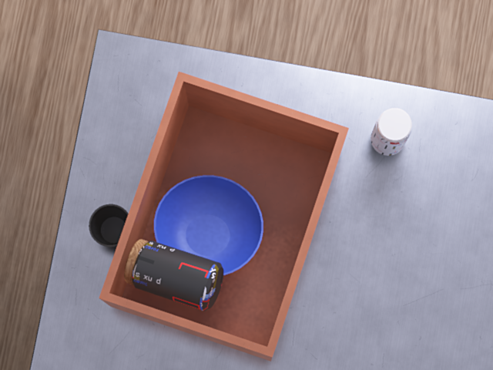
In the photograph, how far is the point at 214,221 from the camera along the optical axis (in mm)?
2777

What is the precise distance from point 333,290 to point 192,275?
33.4cm

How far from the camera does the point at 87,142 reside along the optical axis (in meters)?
2.864

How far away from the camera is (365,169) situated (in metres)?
2.855

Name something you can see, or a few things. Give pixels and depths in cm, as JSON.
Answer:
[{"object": "cup", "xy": [108, 224], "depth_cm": 283.9}, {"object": "bowl", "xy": [210, 220], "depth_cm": 277.7}]

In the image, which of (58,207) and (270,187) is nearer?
(270,187)

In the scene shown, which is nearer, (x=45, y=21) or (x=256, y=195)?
(x=256, y=195)

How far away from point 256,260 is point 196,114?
28.6 cm

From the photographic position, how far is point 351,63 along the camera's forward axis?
3573mm

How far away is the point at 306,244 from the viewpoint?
2615 millimetres

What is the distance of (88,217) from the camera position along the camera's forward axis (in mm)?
2845

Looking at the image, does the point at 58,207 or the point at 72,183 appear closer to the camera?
the point at 72,183

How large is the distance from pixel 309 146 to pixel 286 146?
0.132 feet

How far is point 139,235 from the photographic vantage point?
2777 mm

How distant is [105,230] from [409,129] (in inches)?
22.45

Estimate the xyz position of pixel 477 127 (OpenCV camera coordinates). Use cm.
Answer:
(41.6, -10.3, 286.4)

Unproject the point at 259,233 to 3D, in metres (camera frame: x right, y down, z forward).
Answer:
(0.023, 0.084, 2.728)

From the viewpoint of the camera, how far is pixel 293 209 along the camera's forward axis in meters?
2.842
